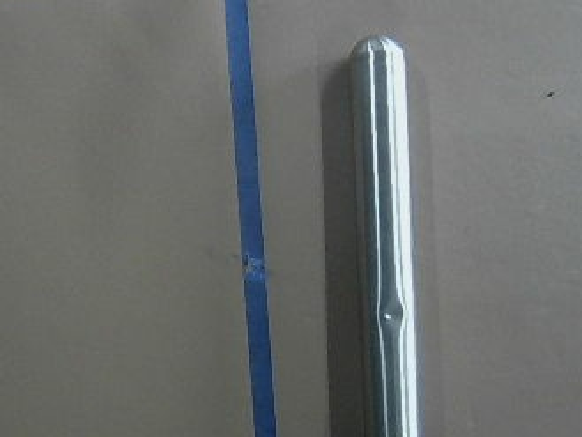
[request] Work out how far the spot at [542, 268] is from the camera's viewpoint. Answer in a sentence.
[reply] Relative to the camera, the spot at [542, 268] sits at a depth of 374 millimeters.
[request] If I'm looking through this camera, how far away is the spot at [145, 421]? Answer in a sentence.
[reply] The spot at [145, 421] lies at roughly 365 millimeters from the camera.
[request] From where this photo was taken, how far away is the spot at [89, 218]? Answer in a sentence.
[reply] The spot at [89, 218] has a depth from the camera of 360 millimeters.
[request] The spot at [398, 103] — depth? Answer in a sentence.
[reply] Judging by eye, the spot at [398, 103] is 354 millimeters from the camera.
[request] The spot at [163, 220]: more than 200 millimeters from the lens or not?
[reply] Yes
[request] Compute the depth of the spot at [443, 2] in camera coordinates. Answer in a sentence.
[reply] The z-distance from the camera to the spot at [443, 2] is 366 millimeters.
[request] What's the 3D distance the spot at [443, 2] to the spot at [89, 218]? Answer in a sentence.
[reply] distance from the spot at [443, 2] to the spot at [89, 218] is roughly 183 millimeters
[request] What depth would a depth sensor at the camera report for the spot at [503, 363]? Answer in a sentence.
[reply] The spot at [503, 363] lies at roughly 374 millimeters from the camera.
